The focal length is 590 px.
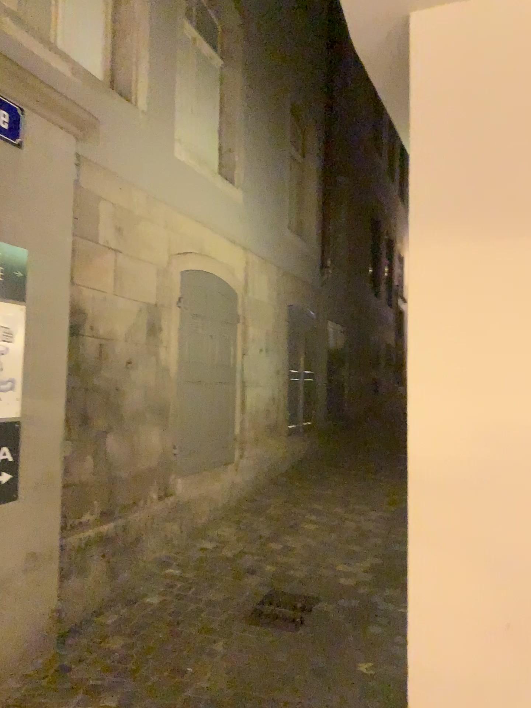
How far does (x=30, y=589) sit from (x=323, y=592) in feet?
6.03

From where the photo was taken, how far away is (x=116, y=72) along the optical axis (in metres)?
4.16

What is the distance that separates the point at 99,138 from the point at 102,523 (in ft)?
8.02

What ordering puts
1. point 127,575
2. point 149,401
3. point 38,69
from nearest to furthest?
point 38,69
point 127,575
point 149,401

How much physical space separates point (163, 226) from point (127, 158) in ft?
1.99

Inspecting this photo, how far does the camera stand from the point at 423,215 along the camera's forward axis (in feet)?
7.73

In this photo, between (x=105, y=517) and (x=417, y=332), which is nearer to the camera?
(x=417, y=332)

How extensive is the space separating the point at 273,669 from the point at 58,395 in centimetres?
184

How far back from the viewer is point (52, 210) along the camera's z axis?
3.21 m

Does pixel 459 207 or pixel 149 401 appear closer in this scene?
pixel 459 207

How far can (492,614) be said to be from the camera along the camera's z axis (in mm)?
2143

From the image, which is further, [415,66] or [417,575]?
[415,66]

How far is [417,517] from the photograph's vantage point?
2.25 metres

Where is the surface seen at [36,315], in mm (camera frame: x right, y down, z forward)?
(-1193, -162, 3086)

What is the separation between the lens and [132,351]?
4.11m

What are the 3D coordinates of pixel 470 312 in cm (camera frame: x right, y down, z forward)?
(78, -13, 225)

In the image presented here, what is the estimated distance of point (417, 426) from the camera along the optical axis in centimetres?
229

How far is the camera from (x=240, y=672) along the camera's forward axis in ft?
9.90

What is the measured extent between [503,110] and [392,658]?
265 centimetres

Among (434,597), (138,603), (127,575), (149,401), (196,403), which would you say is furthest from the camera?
(196,403)

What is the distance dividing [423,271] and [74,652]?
2712 millimetres

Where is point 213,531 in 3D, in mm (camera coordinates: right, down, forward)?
(-433, 1554, 4973)

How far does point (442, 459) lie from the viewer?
7.38ft
